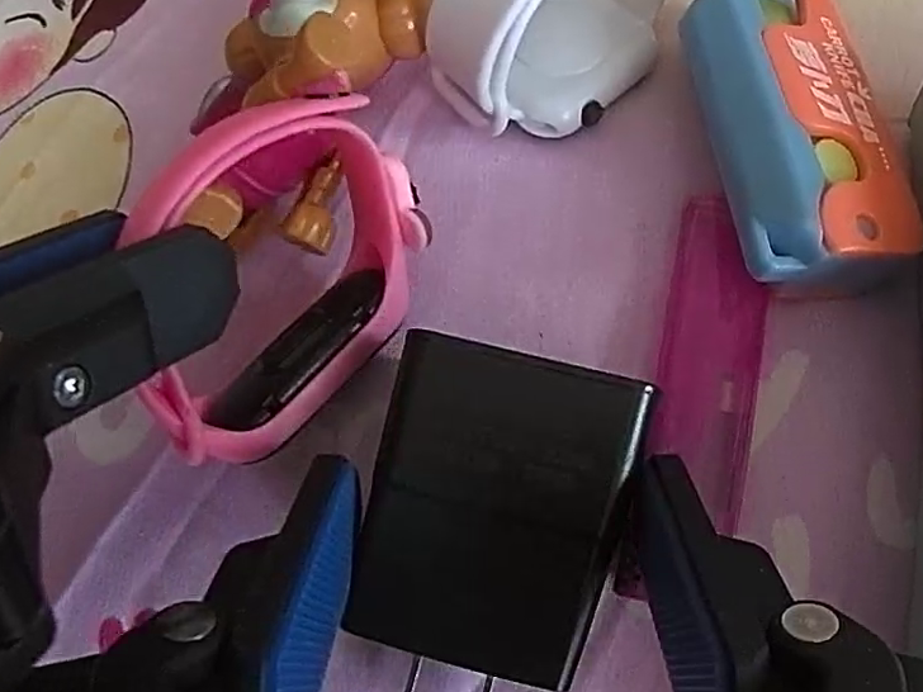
Input: With the camera turning rightward, would whatever is at the centre of the current view leave the shot later or earlier than the pink ruler located at column 709, row 340?
Output: Earlier
Input: If the pink ruler located at column 709, row 340 should be pushed toward the black charger located at column 498, row 516, do the fingers go on its right or left side in the camera image?
Output: Right
Input: Which of the pink ruler located at column 709, row 340 or the black charger located at column 498, row 516 has the larger y coordinate if y increases downward in the image?
Output: The black charger
Input: If the photo were read like a map with north at the top, which of the pink ruler located at column 709, row 340 or the black charger located at column 498, row 516 would be further south?
Output: The black charger
